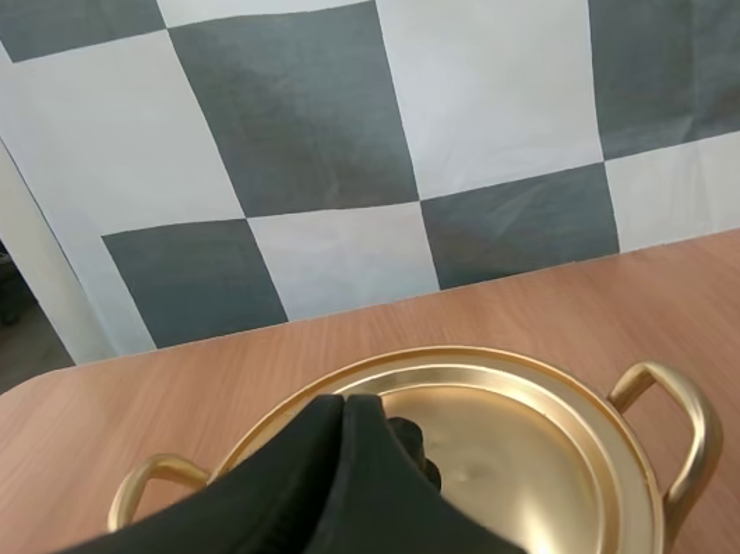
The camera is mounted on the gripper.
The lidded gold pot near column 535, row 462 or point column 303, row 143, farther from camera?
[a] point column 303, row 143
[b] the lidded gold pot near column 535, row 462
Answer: a
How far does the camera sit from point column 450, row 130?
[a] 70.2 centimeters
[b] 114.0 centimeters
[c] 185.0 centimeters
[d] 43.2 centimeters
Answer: d
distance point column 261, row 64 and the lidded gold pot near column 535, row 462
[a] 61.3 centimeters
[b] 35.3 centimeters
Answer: b
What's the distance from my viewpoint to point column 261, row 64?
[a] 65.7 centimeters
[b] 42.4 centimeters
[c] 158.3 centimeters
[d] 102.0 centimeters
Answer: b
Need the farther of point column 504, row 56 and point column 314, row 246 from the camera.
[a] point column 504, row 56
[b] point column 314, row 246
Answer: b
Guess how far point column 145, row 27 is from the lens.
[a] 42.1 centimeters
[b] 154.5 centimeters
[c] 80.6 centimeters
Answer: a
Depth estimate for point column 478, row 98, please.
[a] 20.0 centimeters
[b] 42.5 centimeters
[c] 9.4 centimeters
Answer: b
